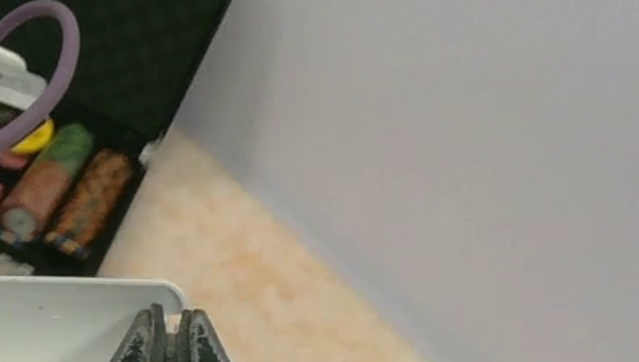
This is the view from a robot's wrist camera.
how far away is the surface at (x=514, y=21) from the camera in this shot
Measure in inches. 25.3in.
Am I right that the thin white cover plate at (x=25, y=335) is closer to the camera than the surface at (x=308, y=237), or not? Yes.
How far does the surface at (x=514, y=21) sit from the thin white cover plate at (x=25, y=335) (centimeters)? 57.5cm.
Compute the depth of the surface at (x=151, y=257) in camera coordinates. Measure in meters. 0.638m.
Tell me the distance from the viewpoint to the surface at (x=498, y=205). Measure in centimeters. 68.6cm.
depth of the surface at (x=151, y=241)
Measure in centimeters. 65.6cm.
